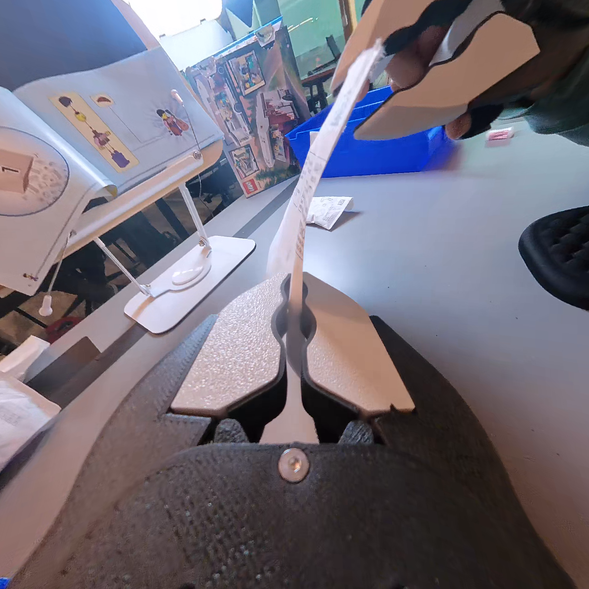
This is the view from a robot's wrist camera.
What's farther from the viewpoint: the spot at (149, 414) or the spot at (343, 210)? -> the spot at (343, 210)
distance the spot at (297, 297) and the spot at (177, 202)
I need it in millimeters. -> 3495 millimetres
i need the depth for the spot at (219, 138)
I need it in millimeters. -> 386 millimetres
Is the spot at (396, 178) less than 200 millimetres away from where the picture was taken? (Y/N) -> N
